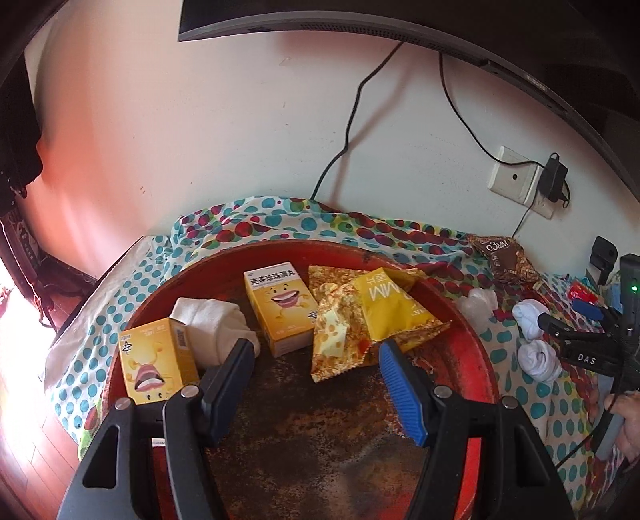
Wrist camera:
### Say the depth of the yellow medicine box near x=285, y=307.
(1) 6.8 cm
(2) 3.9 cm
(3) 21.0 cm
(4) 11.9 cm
(3)

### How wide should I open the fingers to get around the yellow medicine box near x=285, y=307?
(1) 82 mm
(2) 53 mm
(2)

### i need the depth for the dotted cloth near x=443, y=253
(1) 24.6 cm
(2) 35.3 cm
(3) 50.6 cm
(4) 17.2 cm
(2)

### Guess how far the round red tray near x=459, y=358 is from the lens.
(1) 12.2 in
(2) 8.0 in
(2)

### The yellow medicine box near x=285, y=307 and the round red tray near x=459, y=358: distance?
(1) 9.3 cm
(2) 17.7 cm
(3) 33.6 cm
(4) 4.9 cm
(2)

